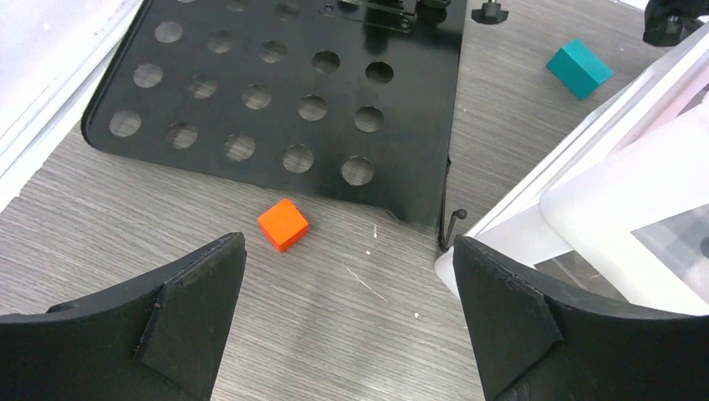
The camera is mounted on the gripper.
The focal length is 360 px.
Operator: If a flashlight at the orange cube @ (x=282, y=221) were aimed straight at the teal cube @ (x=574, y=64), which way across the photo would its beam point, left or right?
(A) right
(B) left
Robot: (A)
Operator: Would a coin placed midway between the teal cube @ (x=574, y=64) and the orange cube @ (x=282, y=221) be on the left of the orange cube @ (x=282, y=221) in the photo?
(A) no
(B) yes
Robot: (A)
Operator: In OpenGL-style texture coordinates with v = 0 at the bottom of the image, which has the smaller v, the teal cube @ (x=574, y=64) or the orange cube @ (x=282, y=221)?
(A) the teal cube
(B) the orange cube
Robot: (B)
